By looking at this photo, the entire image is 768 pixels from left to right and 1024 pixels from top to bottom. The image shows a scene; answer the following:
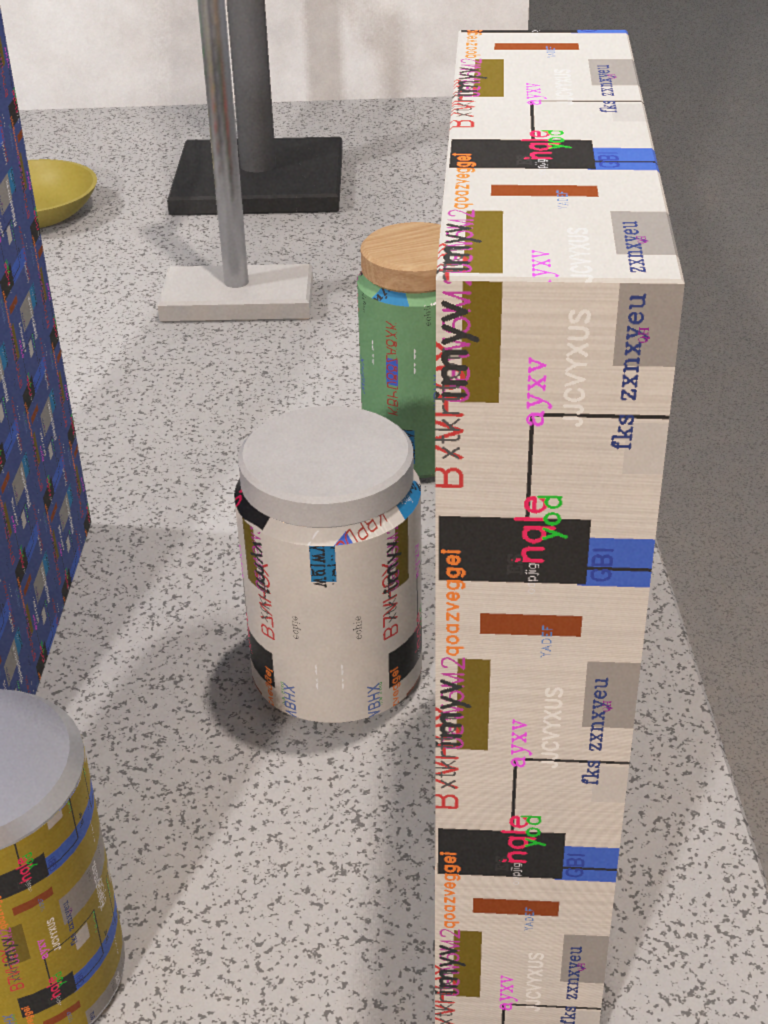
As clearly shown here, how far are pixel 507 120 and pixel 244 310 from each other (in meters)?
0.529

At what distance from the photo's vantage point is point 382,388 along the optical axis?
0.726 m

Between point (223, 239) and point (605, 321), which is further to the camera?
point (223, 239)

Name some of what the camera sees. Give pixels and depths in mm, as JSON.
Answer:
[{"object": "box", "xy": [543, 509], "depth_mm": 347}]

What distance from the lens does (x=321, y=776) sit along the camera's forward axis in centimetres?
58.2

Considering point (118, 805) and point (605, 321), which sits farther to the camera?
point (118, 805)

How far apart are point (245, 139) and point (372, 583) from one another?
59.9cm

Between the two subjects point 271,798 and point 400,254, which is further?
point 400,254

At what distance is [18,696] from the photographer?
1.525 ft

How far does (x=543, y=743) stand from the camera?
0.394 meters

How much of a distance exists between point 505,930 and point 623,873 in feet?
0.357

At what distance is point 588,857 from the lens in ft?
1.380

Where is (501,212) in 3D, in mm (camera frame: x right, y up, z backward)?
(29, 73, -340)

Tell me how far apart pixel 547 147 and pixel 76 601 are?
38.8 centimetres

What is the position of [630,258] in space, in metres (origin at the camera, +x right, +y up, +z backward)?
(0.056, 0.058, -0.318)

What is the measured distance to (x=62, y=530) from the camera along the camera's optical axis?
2.207ft

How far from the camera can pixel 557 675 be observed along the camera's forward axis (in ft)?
1.243

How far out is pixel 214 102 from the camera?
845mm
